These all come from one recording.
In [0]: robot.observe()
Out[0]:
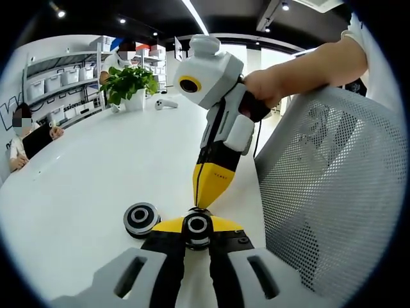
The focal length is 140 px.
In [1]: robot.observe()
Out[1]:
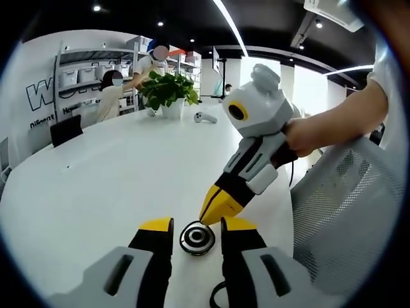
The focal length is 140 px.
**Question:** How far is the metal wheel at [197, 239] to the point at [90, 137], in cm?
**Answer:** 70.4 centimeters.

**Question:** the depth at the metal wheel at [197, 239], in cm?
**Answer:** 14.1 centimeters.

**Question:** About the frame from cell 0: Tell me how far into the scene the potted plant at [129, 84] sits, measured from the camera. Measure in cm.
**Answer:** 58.9 centimeters.

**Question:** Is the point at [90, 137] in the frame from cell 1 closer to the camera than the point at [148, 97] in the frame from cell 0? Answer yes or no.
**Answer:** Yes.

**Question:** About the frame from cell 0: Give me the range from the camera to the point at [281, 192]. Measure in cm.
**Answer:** 16.3 centimeters.

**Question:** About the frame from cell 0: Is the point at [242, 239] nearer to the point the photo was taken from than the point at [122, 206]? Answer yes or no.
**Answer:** Yes.

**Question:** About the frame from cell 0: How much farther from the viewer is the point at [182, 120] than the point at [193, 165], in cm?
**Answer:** 24.1 centimeters.

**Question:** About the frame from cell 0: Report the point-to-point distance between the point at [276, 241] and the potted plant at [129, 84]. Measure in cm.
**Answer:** 83.8 centimeters.

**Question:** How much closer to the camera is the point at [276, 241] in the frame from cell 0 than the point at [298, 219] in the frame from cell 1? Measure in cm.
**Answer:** 6.7 centimeters.

